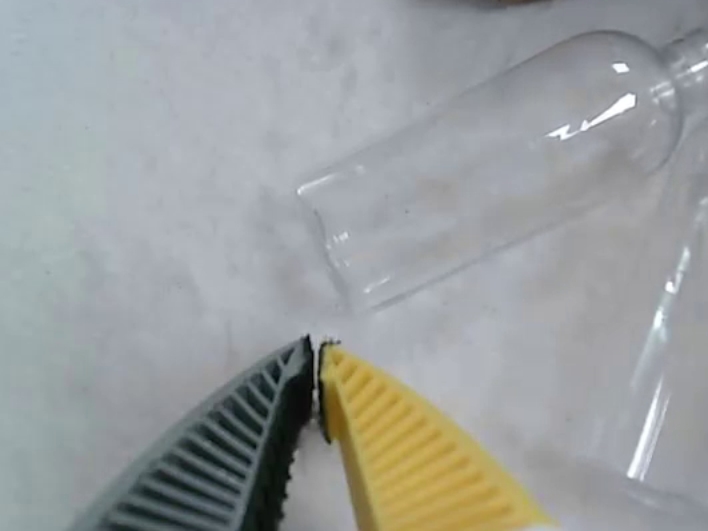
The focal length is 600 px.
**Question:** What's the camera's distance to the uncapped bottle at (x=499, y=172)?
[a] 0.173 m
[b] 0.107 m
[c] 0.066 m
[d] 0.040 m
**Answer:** a

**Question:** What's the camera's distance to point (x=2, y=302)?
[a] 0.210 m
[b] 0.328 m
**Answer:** a

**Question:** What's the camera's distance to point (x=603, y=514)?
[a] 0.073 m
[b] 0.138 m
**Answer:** b

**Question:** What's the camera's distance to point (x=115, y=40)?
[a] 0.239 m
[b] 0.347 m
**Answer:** a

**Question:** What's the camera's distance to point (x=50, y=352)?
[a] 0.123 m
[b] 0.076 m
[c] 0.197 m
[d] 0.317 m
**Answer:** c

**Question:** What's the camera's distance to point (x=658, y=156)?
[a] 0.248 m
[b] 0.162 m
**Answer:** b

